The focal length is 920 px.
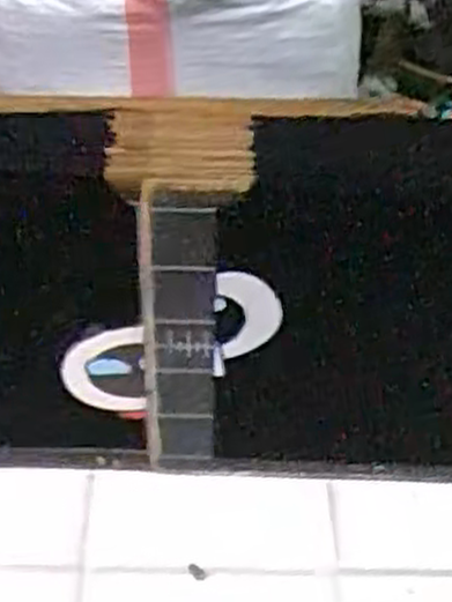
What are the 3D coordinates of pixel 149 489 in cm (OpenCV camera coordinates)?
(-13.4, 32.6, 162.9)

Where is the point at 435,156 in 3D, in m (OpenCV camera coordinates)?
(0.296, -0.207, 1.313)

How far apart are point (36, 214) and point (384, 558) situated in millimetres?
798

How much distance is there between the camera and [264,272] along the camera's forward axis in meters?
1.383

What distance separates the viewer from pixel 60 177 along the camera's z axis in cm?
132.3

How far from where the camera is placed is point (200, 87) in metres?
1.417

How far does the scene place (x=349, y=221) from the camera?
1.335 metres

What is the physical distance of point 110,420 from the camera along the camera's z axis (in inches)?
62.09

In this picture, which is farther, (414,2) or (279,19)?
(414,2)

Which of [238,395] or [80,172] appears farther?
[238,395]

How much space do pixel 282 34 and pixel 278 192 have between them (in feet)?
0.802

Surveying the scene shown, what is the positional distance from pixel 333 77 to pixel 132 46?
311 mm

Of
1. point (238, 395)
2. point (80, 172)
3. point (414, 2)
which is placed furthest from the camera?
point (414, 2)

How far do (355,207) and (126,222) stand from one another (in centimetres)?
33.1

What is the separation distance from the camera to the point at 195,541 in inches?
61.57

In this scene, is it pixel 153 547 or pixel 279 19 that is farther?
pixel 153 547

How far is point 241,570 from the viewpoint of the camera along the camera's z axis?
5.047 ft

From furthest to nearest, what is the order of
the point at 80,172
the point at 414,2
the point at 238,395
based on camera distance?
the point at 414,2 > the point at 238,395 > the point at 80,172

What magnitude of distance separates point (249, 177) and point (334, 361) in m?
0.376

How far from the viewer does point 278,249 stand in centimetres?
135.5

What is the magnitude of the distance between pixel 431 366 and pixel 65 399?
0.609m

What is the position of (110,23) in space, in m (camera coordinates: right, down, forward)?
(-0.174, -0.417, 1.359)

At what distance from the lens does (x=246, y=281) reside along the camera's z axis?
139.5 centimetres
